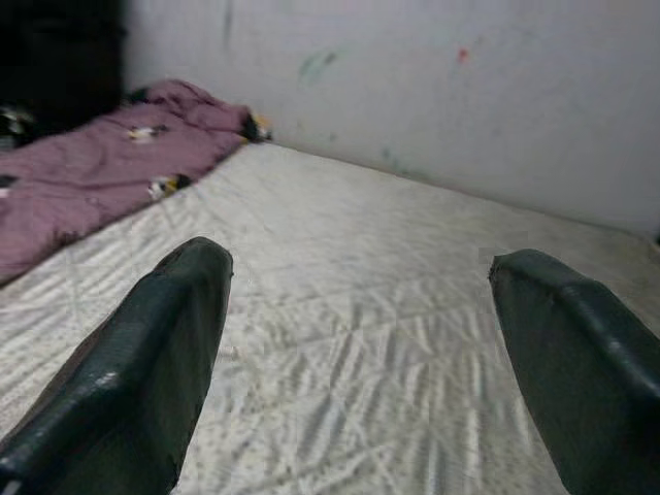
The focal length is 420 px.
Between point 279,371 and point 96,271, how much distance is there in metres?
0.383

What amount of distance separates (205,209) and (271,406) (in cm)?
55.8

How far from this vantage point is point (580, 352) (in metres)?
0.068

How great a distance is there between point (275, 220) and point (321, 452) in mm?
582

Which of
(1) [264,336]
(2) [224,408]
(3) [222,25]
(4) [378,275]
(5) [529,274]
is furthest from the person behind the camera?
(3) [222,25]

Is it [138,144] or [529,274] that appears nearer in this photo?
[529,274]

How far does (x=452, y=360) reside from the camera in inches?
26.97

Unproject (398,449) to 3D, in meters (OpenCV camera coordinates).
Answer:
(0.084, 0.260, 0.528)

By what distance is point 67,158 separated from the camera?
3.389 ft

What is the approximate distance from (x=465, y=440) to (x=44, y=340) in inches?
23.41

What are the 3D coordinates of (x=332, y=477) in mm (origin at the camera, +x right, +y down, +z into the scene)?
(0, 271, 483)

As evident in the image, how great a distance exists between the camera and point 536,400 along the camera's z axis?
0.084m

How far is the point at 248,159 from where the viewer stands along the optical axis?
1287 mm

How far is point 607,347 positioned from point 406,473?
1.683 ft

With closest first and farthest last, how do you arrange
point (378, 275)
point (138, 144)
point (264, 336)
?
1. point (264, 336)
2. point (378, 275)
3. point (138, 144)

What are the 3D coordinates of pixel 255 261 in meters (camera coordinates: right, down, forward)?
(-0.153, 0.035, 0.828)

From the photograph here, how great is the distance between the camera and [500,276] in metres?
0.100

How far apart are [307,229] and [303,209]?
10.1 centimetres

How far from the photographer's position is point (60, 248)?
29.91 inches

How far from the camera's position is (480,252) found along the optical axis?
3.351ft

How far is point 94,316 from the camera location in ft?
2.087

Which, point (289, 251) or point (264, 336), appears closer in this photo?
point (264, 336)

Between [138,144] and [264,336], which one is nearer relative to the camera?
[264,336]
